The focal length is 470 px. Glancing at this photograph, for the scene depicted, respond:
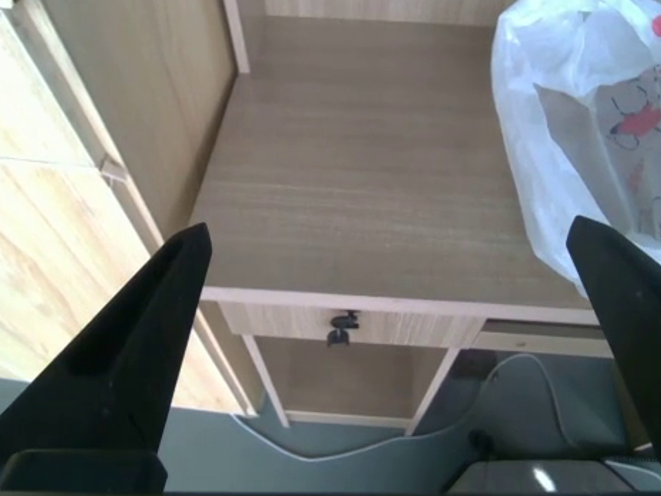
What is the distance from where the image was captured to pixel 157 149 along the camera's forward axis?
0.44 metres

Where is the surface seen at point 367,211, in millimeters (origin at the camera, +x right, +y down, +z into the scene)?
(38, -38, 479)

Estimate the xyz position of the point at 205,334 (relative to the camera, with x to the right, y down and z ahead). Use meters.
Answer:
(-0.174, 0.121, 0.651)

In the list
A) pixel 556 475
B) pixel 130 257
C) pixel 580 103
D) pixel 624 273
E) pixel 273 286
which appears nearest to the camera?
pixel 624 273

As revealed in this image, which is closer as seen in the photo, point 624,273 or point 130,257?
point 624,273

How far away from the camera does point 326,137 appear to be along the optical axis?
0.54 metres

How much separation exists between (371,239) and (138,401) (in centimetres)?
37.7

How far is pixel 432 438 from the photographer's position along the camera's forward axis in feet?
3.25

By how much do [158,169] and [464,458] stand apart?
85.9 centimetres

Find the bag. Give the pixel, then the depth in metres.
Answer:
(629, 127), 0.514 metres

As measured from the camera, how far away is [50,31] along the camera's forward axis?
0.941ft

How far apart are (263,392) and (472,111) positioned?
2.520ft

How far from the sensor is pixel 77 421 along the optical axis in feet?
0.24

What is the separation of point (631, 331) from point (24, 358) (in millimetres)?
1000

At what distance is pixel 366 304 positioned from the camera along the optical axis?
42.6cm

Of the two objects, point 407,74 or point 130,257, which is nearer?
point 130,257

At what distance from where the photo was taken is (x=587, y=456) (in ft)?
3.14

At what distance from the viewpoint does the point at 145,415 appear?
9.3 cm
